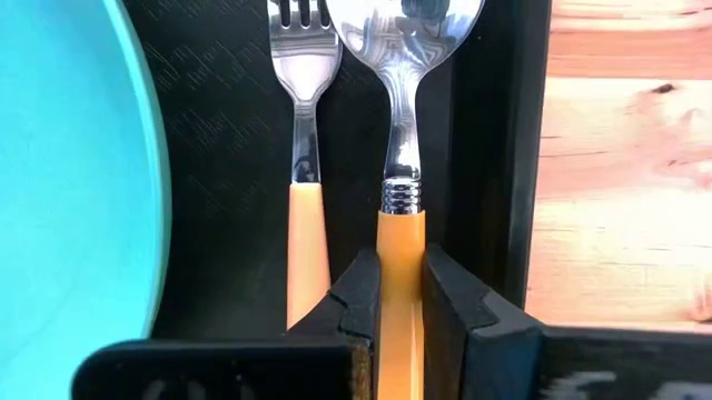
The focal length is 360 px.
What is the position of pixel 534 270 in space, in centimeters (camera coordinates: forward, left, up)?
(13.5, -6.5, -2.6)

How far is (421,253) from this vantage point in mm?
102

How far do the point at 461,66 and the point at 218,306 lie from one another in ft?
0.405

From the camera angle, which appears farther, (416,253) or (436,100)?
(436,100)

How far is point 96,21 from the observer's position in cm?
10.6

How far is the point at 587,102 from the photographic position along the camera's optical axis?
0.410 feet

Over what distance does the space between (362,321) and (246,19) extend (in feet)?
0.352

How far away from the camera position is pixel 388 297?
9.9cm

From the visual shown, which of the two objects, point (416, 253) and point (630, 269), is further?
point (630, 269)

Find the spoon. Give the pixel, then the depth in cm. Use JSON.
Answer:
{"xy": [401, 167], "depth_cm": 10.2}

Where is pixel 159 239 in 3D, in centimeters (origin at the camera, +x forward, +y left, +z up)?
(9.4, 5.3, -1.0)

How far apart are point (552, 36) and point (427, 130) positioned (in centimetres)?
5.3

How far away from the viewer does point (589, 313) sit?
0.449 feet

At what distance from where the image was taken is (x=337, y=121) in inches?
4.86

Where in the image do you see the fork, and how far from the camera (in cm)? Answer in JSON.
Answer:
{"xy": [303, 167], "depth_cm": 11.9}

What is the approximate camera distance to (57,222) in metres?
0.127

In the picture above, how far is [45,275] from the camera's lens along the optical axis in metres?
0.130
